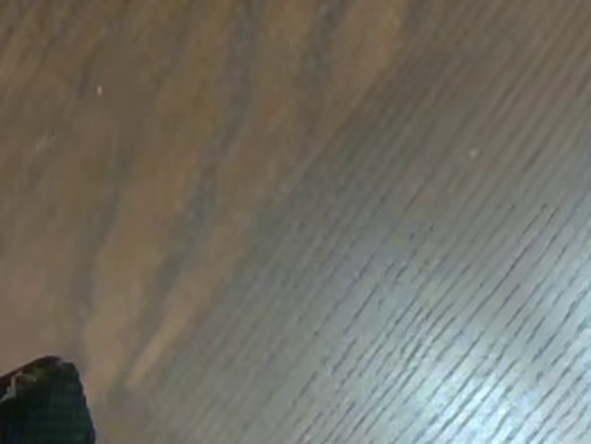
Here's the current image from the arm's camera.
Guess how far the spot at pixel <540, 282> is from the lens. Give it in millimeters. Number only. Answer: 226
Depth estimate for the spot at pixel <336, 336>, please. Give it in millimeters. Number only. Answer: 240
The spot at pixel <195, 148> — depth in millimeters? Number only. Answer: 225
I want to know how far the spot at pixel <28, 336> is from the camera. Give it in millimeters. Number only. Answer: 251
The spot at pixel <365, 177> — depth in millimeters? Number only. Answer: 222
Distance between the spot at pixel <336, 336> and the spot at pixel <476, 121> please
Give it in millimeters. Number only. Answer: 82
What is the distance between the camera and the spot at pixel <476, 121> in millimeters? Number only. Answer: 212
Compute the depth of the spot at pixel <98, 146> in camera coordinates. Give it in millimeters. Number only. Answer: 228
